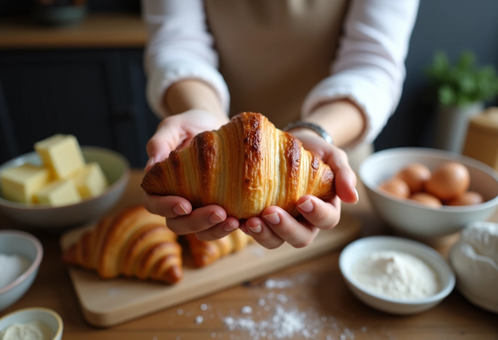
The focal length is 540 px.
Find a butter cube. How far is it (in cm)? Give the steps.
Position in the image: (60, 155)
Edge pixels: (42, 140), (78, 169)
Size in the image = √((78 − 42)² + (169 − 140)²) = 46 px
Physical size ≈ 5.7 cm
Distance = focal length × physical size / size in the image = 540 × 5.7 / 46 = 66.9 cm
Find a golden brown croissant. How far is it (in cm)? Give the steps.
Position in the image: (242, 169)
Edge pixels: (146, 173), (329, 169)
Size in the image = √((329 − 146)² + (173 − 169)²) = 183 px
Physical size ≈ 15.2 cm
Distance = focal length × physical size / size in the image = 540 × 15.2 / 183 = 44.9 cm
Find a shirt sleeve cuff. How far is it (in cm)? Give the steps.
Position in the image: (358, 96)
Edge pixels: (316, 85), (388, 117)
Size in the image = √((388 − 316)² + (117 − 85)²) = 79 px
Physical size ≈ 9.1 cm
Distance = focal length × physical size / size in the image = 540 × 9.1 / 79 = 62.2 cm
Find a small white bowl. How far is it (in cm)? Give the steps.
Position in the image: (398, 246)
Edge pixels: (339, 259), (453, 287)
Size in the image = √((453 − 339)² + (287 − 259)²) = 117 px
Physical size ≈ 12.2 cm
Distance = focal length × physical size / size in the image = 540 × 12.2 / 117 = 56.3 cm
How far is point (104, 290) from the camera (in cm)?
54.2
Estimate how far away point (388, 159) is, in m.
0.697
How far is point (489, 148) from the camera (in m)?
0.787
